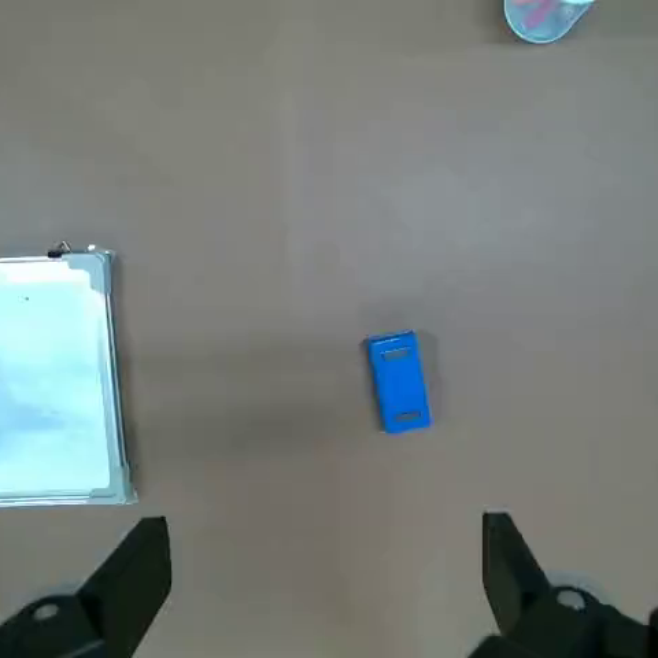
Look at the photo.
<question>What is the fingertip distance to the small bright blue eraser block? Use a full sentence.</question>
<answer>The straight-line distance between the gripper tips and the small bright blue eraser block is 43.3 cm.</answer>
